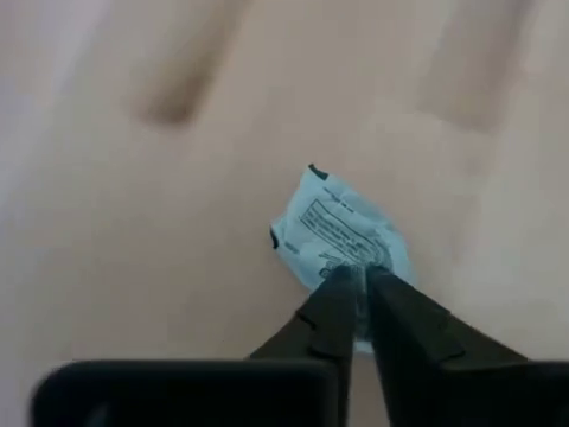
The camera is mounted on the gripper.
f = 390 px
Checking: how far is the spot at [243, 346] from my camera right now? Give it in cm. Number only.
11.8

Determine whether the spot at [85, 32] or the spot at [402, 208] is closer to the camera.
spot at [402, 208]

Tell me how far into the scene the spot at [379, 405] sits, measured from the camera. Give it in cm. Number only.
10.9

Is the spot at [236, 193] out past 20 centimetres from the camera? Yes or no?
No

